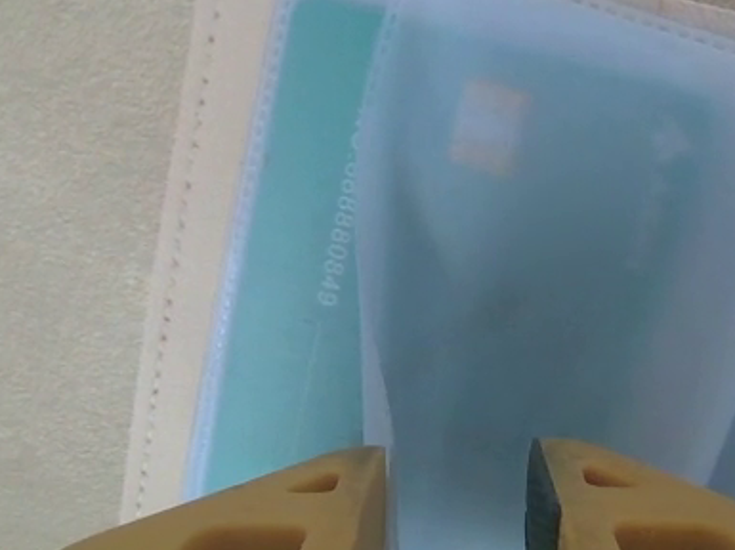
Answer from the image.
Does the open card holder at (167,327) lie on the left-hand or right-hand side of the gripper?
left

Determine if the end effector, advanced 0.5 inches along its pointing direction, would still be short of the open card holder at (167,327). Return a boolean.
True

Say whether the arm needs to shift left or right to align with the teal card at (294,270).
left

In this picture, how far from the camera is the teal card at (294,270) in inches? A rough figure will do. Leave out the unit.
4

